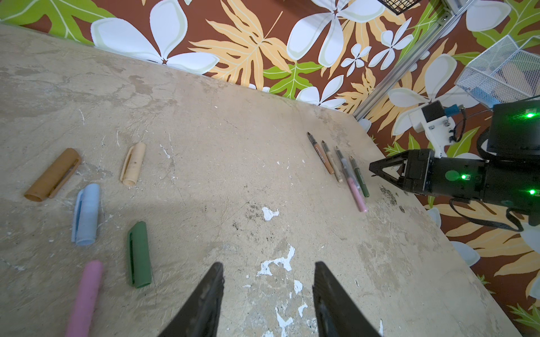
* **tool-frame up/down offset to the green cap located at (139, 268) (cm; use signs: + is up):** -7.0
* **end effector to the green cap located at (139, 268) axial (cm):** 5.7
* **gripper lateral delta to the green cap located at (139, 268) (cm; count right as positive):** -11.9
